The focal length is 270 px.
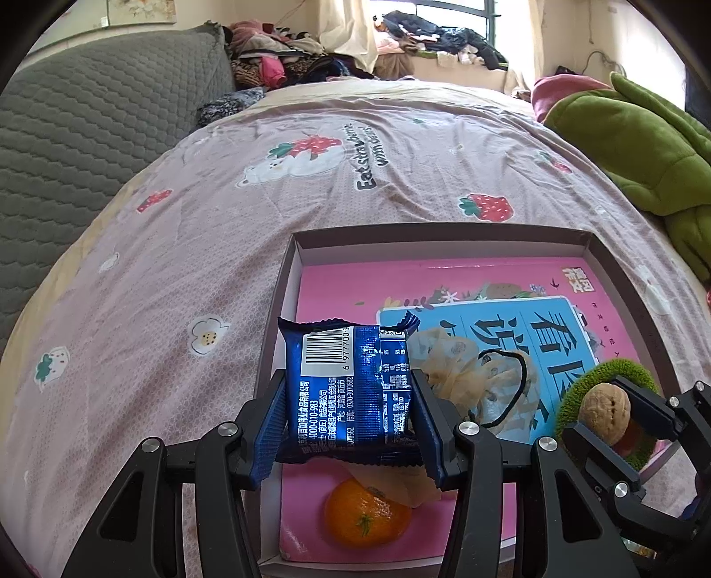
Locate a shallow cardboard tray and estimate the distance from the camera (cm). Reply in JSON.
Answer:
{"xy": [436, 234], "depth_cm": 21.2}

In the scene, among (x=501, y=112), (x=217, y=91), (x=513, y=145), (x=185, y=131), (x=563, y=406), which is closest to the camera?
(x=563, y=406)

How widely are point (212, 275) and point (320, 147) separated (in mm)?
282

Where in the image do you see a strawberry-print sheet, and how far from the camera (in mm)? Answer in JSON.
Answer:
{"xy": [222, 200], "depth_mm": 303}

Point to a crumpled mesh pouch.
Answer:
(462,369)

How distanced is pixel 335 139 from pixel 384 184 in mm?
181

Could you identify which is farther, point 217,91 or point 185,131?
point 217,91

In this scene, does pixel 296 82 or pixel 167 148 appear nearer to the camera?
pixel 167 148

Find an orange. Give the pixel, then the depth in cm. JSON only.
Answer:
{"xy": [367, 516], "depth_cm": 8.8}

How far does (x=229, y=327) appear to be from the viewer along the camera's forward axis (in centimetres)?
18.7

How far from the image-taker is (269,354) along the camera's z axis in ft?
0.493

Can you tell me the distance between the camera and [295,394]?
10.2cm

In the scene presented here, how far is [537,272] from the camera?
20.1cm

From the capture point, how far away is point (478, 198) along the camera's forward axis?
0.923ft

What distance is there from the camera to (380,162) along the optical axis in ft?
1.095

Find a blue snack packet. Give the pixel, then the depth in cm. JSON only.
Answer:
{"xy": [351, 391], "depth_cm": 10.1}

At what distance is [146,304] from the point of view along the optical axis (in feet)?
0.677

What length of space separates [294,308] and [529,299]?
18.2cm

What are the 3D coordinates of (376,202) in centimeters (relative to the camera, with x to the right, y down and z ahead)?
(2.7, -10.8, 27.5)

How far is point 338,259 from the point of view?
0.221m

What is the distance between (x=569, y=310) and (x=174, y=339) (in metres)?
0.318

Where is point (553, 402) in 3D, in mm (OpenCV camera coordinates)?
(129, 62, 133)
